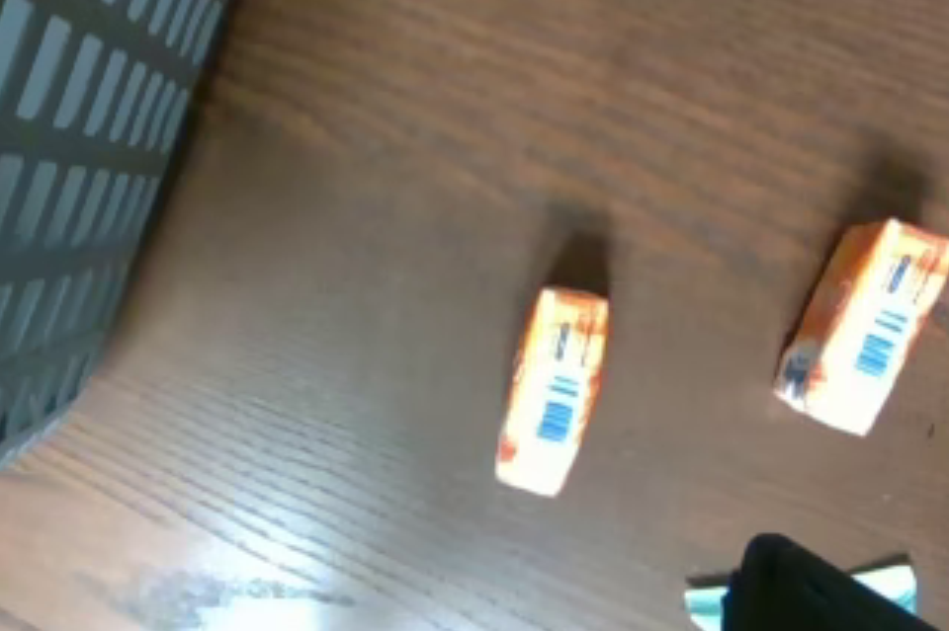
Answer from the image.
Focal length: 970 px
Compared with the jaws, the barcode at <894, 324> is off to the right.
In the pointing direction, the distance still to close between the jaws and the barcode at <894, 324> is 21.7 cm.
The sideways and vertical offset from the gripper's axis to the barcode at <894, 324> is 19.4 cm to the right and 9.9 cm down.
